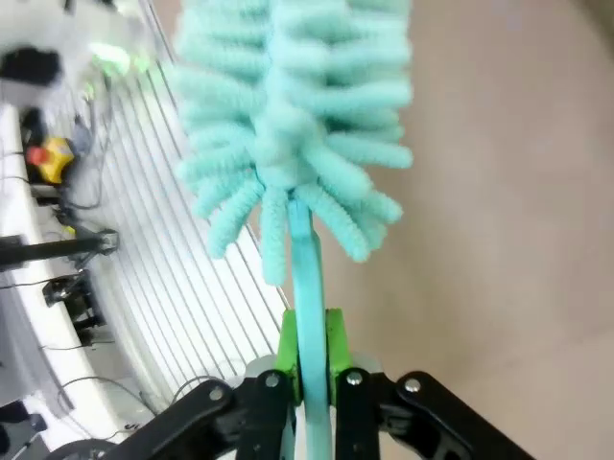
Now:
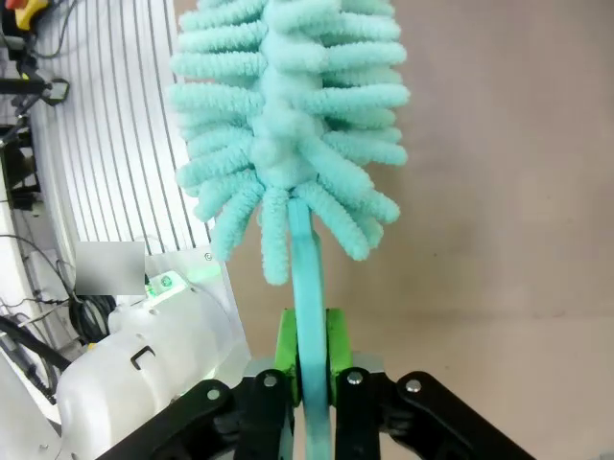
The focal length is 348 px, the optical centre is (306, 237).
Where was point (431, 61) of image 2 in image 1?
[451, 174]
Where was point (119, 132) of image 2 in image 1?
[181, 273]
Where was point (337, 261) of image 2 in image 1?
[416, 353]
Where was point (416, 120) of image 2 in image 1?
[452, 226]
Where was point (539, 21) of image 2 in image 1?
[526, 103]
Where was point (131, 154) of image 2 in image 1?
[199, 291]
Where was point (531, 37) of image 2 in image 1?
[524, 122]
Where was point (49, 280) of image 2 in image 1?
[136, 412]
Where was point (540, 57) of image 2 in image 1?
[535, 136]
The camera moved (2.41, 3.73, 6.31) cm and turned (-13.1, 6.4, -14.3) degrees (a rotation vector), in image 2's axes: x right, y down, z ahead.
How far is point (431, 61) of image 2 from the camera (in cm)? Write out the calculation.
In image 1: (451, 174)
Lens distortion: too large to triangulate
Depth: about 22.0 cm
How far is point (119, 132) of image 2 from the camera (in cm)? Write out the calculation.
In image 1: (181, 273)
Lens distortion: too large to triangulate
Depth: about 47.7 cm
